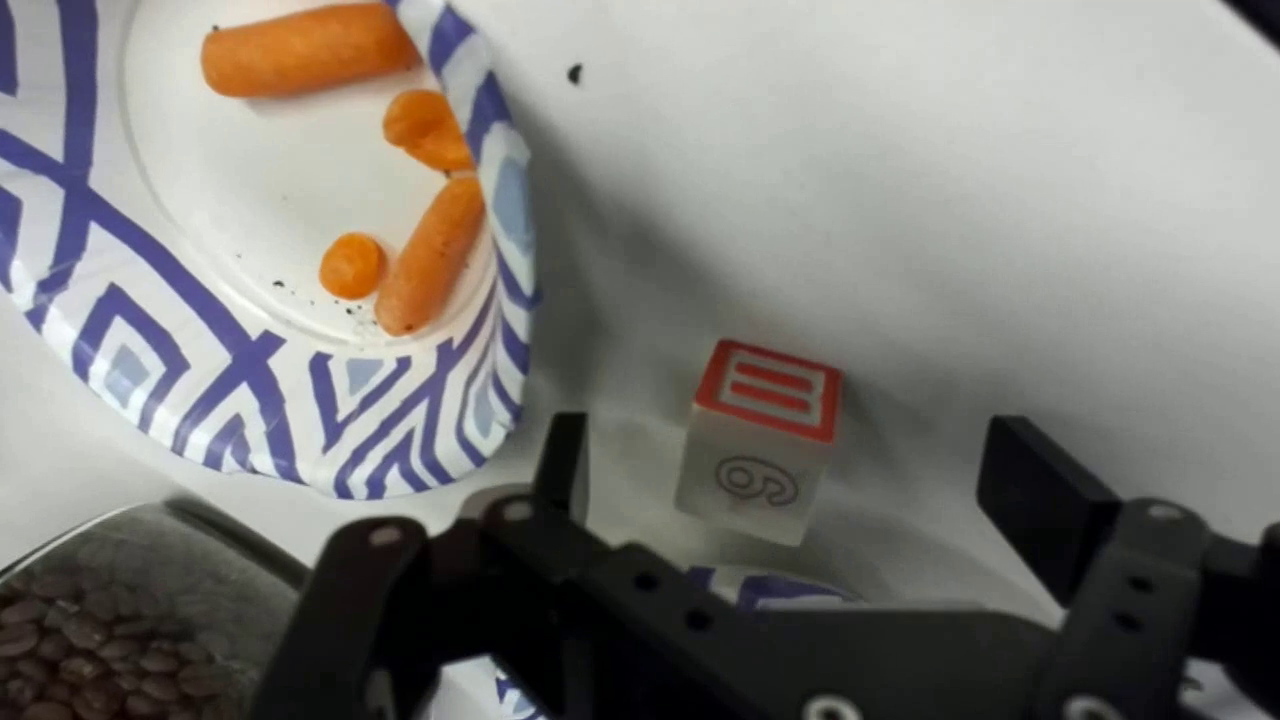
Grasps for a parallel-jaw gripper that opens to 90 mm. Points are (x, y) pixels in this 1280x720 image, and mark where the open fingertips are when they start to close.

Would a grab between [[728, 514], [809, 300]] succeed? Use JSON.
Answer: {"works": true}

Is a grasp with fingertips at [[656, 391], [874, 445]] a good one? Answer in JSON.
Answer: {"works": true}

